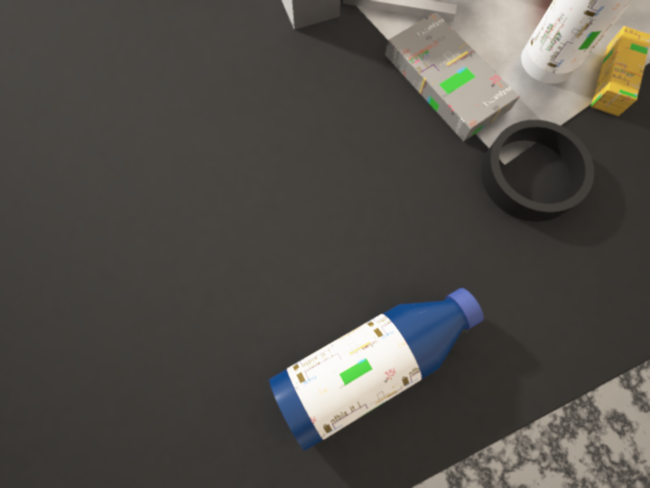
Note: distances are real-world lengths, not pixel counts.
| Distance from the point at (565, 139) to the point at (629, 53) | 0.12 m |
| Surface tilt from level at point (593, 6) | 90° |
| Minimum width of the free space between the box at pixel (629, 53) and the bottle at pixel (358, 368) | 0.24 m |
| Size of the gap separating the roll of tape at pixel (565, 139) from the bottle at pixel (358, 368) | 0.10 m |
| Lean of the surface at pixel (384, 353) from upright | 86° |
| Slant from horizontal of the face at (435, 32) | 0° |
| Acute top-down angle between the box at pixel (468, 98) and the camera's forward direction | 36° |
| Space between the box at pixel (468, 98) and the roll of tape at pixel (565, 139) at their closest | 0.02 m |
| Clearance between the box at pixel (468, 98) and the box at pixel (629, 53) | 0.08 m |
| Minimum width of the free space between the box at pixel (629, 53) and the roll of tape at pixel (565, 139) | 0.06 m |
